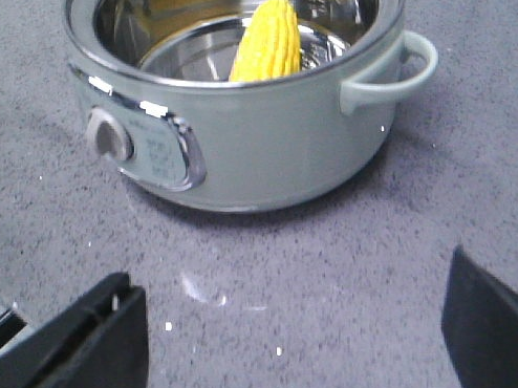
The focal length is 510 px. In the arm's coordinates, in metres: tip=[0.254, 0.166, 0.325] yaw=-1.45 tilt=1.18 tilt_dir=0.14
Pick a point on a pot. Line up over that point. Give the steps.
Pot: at (207, 142)
Where the gripper would land: below the picture
Offset right in the picture ≈ -0.054 m
Offset up in the picture ≈ 0.175 m
Picture right, in the arm's axes = (cos(yaw), sin(yaw)) = (cos(-1.45), sin(-1.45)) = (0.121, -0.993)
Picture up, in the arm's axes = (-sin(yaw), cos(yaw)) = (0.993, 0.121)
Move = offset right × picture right + offset up × picture up = -0.054 × (0.121, -0.993) + 0.175 × (0.993, 0.121) = (0.167, 0.075) m
Goal = tip + move = (0.254, 0.166) + (0.167, 0.075) = (0.421, 0.241) m
Distance to move = √(0.167² + 0.075²) = 0.183 m
Lined up before moving (within 0.02 m)? 0.183 ≥ 0.02, so no
